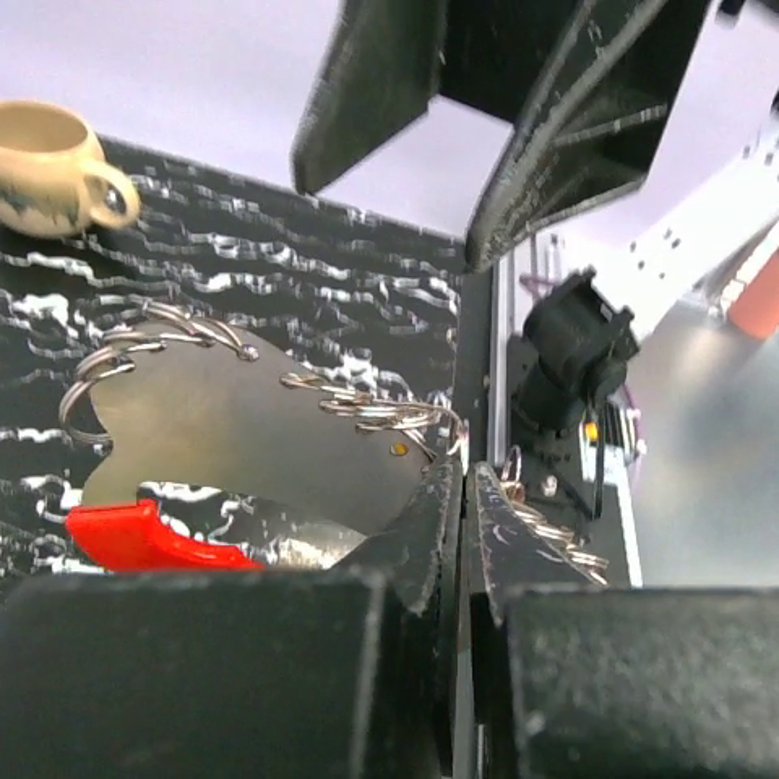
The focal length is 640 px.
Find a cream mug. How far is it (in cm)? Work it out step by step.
Pixel: (43, 177)
Endpoints: (40, 103), (60, 235)
Span in pixels = √((60 - 40)² + (235 - 103)²) = 134 px
Physical span ≈ 11.3 cm
Distance = focal length · physical span / span in pixels = 640 · 11.3 / 134 = 54.0 cm
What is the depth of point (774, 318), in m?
0.806
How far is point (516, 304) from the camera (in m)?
0.709
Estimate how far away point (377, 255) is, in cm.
69.0
